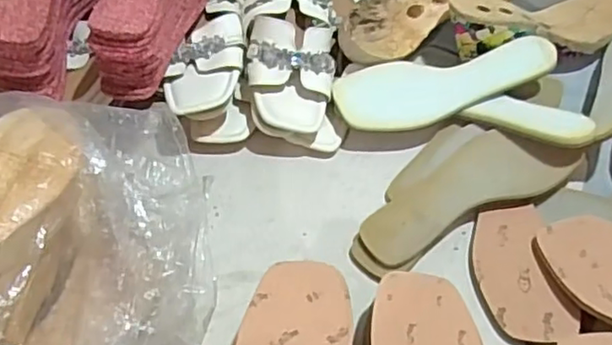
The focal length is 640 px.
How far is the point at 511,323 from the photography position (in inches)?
22.40

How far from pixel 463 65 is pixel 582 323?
0.297m

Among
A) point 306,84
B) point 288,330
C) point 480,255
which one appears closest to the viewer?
point 288,330

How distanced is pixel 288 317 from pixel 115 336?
138 mm

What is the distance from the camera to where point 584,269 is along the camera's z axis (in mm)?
562

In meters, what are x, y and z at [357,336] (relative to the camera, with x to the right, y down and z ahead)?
(0.046, 0.147, 0.568)

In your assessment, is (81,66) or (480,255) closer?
(480,255)

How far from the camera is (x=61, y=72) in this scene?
0.677 meters

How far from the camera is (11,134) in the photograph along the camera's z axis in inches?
17.87

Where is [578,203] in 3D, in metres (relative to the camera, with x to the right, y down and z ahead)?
(0.268, 0.031, 0.631)

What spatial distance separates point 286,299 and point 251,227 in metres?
0.146

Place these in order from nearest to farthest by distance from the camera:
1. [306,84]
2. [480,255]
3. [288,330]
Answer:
[288,330]
[480,255]
[306,84]

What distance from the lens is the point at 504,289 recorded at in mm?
586

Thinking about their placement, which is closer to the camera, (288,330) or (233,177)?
(288,330)

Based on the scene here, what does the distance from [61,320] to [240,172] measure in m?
0.268

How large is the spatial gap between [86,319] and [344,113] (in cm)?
35.6

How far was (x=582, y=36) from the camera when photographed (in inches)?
28.27

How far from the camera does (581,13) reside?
0.770 metres

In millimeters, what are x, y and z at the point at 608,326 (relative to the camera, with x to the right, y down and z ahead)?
(255, 130, 540)

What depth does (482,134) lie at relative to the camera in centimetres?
66.9

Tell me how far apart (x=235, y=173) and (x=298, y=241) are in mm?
107

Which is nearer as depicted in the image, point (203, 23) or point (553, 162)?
point (553, 162)

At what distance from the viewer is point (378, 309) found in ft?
1.738
